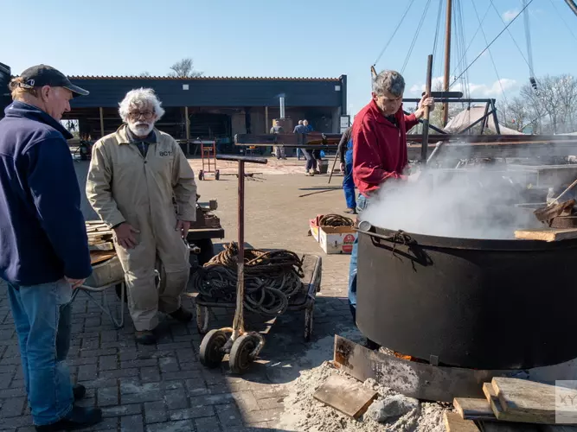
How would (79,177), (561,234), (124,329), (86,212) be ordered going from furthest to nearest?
1. (79,177)
2. (86,212)
3. (124,329)
4. (561,234)

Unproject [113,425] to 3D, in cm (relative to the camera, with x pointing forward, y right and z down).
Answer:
(284, -101, 121)

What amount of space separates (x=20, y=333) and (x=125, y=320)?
1.74 meters

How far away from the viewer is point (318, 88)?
28.9 metres

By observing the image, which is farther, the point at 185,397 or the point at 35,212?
the point at 185,397

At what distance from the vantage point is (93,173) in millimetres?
3689

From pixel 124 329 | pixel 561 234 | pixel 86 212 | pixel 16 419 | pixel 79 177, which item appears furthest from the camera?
pixel 79 177

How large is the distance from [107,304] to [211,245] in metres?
1.44

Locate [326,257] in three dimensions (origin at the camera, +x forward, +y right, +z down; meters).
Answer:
(6.61, 0.51, 0.56)

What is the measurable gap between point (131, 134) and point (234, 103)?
2544cm

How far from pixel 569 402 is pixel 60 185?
8.79 ft

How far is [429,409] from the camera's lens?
2.70 m

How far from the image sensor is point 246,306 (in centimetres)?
378

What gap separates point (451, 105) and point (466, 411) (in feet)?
79.9

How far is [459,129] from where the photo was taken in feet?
42.3

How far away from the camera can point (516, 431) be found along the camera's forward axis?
2425 millimetres

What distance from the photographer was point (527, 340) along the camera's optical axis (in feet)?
8.40

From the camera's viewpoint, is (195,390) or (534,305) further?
(195,390)

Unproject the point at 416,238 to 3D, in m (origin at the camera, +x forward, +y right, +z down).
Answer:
(2.60, 0.67, 0.12)

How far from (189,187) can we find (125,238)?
0.68 metres

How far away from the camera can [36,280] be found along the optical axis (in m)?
2.50

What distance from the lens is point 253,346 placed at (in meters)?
3.48

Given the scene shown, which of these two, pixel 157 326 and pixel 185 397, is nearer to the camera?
pixel 185 397
